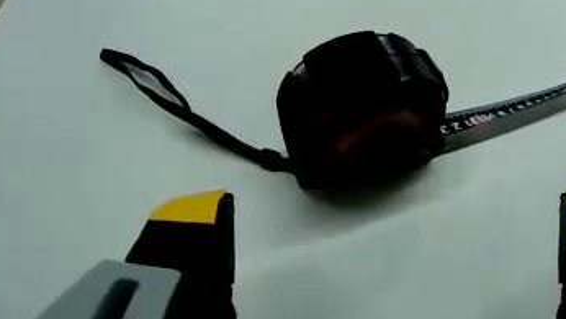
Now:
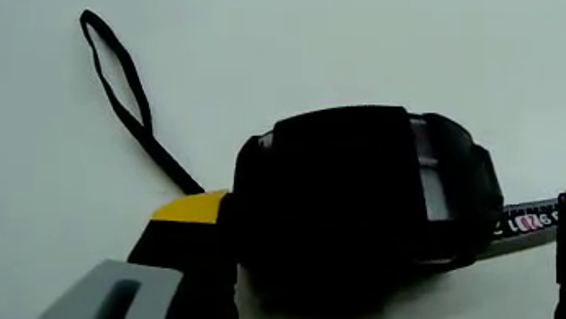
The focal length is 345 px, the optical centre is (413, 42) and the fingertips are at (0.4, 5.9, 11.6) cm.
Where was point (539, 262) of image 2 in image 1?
[495, 148]
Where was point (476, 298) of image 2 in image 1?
[451, 182]
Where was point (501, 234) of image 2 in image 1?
[460, 129]
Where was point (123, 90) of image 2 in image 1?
[159, 95]
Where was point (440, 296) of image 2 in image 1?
[422, 182]
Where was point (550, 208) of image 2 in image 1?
[495, 109]
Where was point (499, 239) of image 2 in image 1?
[459, 133]
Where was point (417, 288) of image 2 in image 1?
[404, 179]
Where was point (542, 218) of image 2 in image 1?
[490, 116]
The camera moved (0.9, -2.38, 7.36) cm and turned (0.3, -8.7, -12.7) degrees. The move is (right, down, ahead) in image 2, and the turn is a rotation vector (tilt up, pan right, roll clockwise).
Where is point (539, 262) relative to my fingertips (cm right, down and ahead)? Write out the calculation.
Same point in image 1: (495, 148)
Lens distortion: too large to triangulate
Estimated depth ≈ 14.3 cm
Right of the camera ≈ 6.5 cm
Down from the camera ≈ 11.4 cm
Offset = (right, down, depth) − fingertips = (6.5, 11.4, 14.3) − (0.4, 5.9, 11.6) = (6.1, 5.5, 2.7) cm
Would the fingertips close on that exact spot? no
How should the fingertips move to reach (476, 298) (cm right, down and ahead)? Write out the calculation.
Same point in image 1: (451, 182)
Lens distortion: too large to triangulate
Estimated depth ≈ 12.4 cm
Right of the camera ≈ 2.9 cm
Down from the camera ≈ 11.7 cm
Offset = (right, down, depth) − fingertips = (2.9, 11.7, 12.4) − (0.4, 5.9, 11.6) = (2.5, 5.8, 0.8) cm
Would the fingertips close on that exact spot? no
